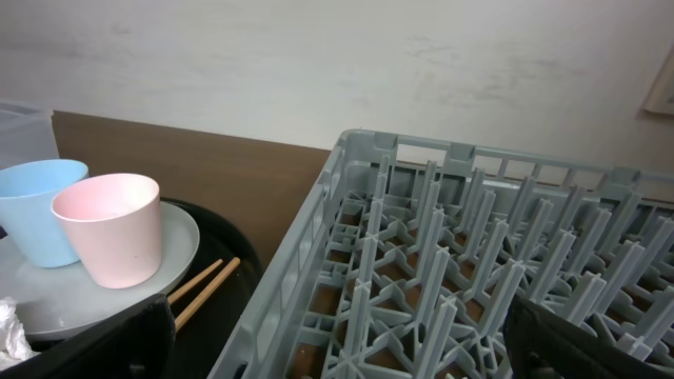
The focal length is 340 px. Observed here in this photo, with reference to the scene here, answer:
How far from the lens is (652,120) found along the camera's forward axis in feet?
1.710

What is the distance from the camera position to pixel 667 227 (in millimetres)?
316

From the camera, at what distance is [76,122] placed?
2.190ft

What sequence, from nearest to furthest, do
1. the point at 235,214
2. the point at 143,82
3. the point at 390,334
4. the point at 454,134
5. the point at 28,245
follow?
the point at 390,334
the point at 28,245
the point at 235,214
the point at 454,134
the point at 143,82

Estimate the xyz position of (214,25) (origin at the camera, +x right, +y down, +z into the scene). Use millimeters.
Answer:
(-204, -278, 579)

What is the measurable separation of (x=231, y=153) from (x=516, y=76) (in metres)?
0.484

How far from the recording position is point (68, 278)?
12.49 inches

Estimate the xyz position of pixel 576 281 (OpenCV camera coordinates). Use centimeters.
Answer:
(24.3, 9.3, 34.0)

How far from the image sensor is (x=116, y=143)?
0.598 metres

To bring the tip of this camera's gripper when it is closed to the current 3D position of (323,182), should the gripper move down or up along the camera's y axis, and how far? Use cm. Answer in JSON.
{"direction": "up", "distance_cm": 4.1}

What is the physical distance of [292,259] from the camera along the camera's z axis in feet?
0.751

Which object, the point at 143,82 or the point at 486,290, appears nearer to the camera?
the point at 486,290

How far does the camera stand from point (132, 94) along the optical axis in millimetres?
669

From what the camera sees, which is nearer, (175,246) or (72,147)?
(175,246)

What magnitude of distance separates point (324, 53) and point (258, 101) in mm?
153

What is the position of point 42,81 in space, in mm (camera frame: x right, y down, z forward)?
(-598, -220, 694)

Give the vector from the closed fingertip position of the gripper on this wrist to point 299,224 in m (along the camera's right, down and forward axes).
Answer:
(-0.025, -0.009, 0.155)

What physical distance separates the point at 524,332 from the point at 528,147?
57.5 centimetres

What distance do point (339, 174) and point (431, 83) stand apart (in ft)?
0.883

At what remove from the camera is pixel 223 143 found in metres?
0.630

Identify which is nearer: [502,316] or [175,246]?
[502,316]

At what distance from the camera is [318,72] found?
58.3 centimetres

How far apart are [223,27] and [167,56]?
0.416 ft

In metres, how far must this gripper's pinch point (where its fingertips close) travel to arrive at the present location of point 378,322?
0.200

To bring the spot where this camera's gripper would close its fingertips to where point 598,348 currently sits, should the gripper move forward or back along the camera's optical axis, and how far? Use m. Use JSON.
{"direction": "back", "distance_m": 0.030}

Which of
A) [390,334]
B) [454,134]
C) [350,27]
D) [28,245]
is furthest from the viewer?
[454,134]

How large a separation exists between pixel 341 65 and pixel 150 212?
15.74 inches
